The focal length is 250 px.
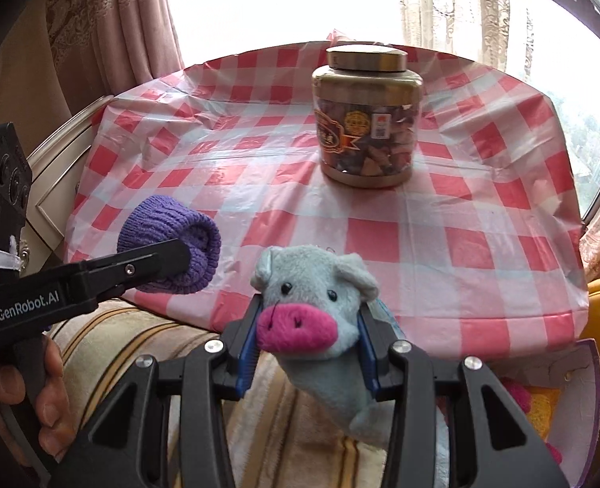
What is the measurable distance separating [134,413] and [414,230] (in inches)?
10.67

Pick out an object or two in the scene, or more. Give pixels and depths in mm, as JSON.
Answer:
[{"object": "jar", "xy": [367, 118], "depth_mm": 223}, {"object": "grey plush pig", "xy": [312, 309], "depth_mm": 89}]

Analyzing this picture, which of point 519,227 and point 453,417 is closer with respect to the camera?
point 453,417

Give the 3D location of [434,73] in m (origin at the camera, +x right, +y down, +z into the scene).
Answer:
(0.316, -0.404, 0.408)

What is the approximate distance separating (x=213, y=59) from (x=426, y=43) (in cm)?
58.6

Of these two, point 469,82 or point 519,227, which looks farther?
point 469,82

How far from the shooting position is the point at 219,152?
42.6cm

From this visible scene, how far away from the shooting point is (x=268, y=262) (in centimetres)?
11.8

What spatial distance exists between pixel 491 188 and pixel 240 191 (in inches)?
14.62

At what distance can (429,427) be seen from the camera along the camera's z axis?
0.04 meters

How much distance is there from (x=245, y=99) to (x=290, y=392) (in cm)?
64.5

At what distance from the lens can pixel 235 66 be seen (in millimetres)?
519

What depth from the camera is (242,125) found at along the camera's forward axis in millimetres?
503

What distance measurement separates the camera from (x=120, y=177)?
0.39 m

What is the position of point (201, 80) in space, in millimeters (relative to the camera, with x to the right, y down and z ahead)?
(-286, -462, 542)

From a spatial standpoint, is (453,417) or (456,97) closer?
(453,417)

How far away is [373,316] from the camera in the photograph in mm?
101

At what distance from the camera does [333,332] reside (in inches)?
3.19
